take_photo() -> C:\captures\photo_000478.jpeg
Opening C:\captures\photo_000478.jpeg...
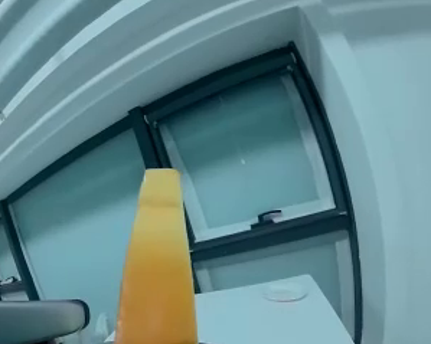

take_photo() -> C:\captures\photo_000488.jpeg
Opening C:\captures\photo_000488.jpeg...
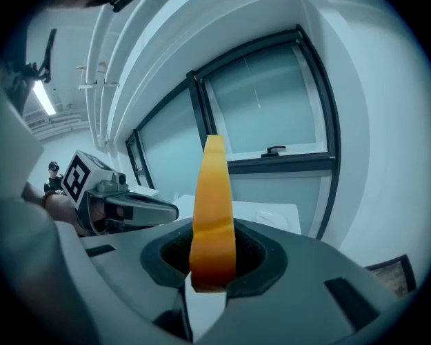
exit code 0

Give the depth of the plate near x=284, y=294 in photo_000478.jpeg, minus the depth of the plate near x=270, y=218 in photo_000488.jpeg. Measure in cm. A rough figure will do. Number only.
30
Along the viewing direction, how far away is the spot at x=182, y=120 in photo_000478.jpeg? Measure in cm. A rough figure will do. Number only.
126
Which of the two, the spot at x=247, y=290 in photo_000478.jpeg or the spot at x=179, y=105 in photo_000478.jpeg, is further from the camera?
spot at x=179, y=105 in photo_000478.jpeg
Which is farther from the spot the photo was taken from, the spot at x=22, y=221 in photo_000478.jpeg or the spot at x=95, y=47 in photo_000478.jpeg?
spot at x=22, y=221 in photo_000478.jpeg
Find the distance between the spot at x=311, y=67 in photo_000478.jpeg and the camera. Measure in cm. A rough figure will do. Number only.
102
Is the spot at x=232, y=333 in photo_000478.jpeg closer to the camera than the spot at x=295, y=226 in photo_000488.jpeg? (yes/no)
no
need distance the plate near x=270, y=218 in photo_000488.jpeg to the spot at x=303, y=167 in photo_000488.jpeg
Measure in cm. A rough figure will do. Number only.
41
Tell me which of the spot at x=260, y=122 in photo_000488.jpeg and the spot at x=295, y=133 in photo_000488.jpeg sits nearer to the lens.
spot at x=295, y=133 in photo_000488.jpeg
